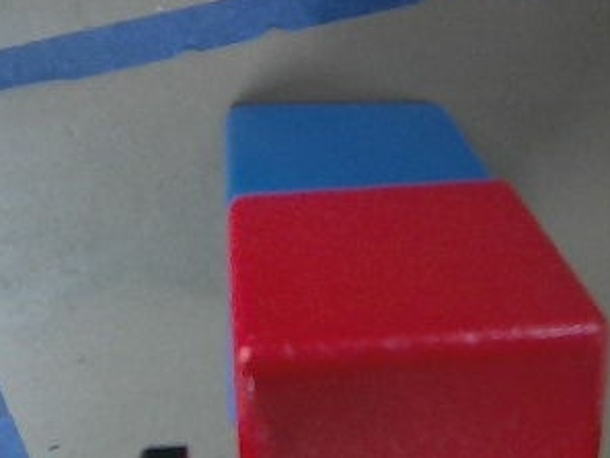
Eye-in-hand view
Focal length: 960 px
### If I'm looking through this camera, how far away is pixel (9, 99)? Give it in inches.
roughly 8.0 in

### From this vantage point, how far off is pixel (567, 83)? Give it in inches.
roughly 8.3 in

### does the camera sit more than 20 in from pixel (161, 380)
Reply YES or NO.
NO

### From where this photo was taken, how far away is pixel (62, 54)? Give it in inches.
roughly 7.8 in

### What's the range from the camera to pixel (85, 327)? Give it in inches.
roughly 9.0 in

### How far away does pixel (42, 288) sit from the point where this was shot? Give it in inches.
roughly 8.8 in

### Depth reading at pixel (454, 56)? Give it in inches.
roughly 8.1 in

